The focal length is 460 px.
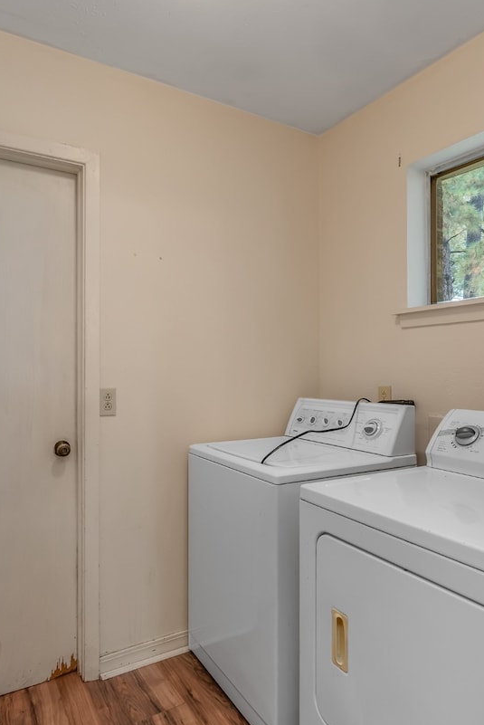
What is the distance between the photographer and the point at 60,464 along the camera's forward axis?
1758 millimetres

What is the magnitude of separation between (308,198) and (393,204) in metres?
0.51

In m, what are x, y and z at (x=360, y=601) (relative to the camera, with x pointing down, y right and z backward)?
(0.54, 0.27, -1.02)

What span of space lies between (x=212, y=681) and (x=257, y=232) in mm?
1867

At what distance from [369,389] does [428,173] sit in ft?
3.06

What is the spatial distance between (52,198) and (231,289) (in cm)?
80

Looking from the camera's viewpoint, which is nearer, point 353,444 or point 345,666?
point 345,666

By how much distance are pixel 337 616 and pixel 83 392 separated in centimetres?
115

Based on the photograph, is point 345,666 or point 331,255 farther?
point 331,255

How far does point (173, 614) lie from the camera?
1875 mm

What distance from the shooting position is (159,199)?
6.29 feet

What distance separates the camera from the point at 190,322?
1.97 m

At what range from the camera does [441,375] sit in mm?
1753

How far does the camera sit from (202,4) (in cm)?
153

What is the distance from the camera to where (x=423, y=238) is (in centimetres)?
197

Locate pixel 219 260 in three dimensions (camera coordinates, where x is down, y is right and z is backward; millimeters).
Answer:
(-449, -100, -2060)

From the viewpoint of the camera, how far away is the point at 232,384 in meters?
2.07

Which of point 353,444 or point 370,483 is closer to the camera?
point 370,483

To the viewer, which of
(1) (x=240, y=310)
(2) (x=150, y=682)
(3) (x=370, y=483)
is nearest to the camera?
(3) (x=370, y=483)

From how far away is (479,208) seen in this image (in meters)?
1.81

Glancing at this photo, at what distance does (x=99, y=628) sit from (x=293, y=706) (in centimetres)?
79

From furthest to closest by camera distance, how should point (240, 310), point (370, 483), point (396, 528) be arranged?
1. point (240, 310)
2. point (370, 483)
3. point (396, 528)

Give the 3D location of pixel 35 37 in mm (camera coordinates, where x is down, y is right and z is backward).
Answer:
(-1139, -726, -1662)
